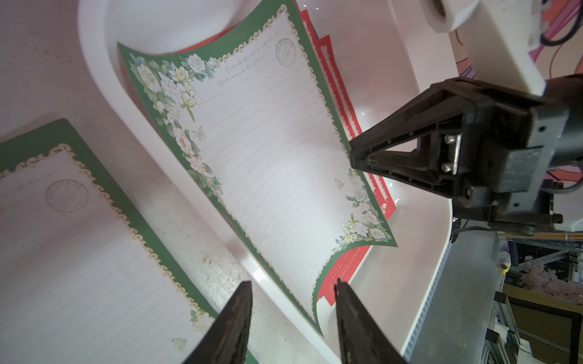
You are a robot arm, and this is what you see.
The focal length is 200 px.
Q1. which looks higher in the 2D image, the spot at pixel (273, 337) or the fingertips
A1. the fingertips

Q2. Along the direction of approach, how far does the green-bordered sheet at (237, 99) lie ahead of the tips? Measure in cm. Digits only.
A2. 13.4

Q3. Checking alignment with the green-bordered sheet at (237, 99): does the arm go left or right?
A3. left

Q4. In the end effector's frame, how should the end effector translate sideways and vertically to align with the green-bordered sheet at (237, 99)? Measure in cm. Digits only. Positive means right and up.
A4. (-5.0, 6.5)

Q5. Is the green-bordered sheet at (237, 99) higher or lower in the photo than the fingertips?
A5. higher

